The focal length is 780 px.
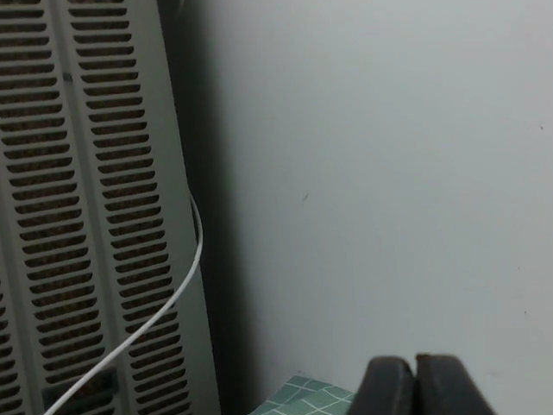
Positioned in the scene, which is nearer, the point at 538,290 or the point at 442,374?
the point at 442,374

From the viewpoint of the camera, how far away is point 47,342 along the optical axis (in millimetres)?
973

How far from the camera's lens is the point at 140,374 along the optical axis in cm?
104.5

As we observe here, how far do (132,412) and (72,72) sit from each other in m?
0.433

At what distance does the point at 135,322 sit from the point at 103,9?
1.268ft

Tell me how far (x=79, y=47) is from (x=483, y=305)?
563 mm

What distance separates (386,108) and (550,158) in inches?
7.90

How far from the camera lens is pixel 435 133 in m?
0.739

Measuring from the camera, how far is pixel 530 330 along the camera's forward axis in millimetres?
690

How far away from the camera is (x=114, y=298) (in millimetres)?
1013

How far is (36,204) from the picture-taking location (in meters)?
0.957

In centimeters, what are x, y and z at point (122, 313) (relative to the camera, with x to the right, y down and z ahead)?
(-19.1, 13.3, 101.9)

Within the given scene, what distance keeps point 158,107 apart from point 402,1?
396mm

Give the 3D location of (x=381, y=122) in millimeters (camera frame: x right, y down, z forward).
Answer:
(107, -88, 797)

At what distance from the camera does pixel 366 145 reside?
0.823 meters

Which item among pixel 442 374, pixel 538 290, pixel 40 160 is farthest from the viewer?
pixel 40 160

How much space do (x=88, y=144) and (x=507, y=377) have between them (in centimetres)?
56.5

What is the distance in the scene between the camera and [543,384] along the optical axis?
690 mm

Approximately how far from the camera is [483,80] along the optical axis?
0.680 m

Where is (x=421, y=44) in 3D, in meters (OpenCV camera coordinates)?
(0.137, -0.155, 0.733)

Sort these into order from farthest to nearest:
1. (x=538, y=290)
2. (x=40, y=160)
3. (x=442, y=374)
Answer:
1. (x=40, y=160)
2. (x=538, y=290)
3. (x=442, y=374)

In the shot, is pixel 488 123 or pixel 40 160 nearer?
pixel 488 123
